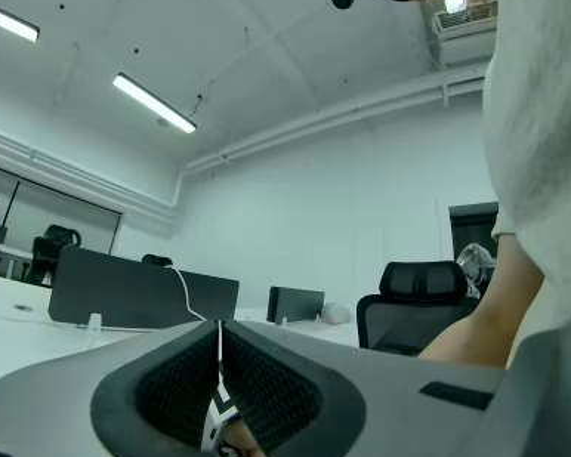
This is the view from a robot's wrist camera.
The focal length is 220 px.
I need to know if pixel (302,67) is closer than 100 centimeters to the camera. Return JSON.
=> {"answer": false}
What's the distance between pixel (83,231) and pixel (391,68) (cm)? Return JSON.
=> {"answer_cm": 485.7}
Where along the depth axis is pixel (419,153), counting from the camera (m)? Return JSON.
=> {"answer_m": 2.188}
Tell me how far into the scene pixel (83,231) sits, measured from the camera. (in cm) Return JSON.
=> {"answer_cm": 257.1}
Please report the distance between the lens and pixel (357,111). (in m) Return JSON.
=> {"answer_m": 2.339}
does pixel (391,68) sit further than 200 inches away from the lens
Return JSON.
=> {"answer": false}
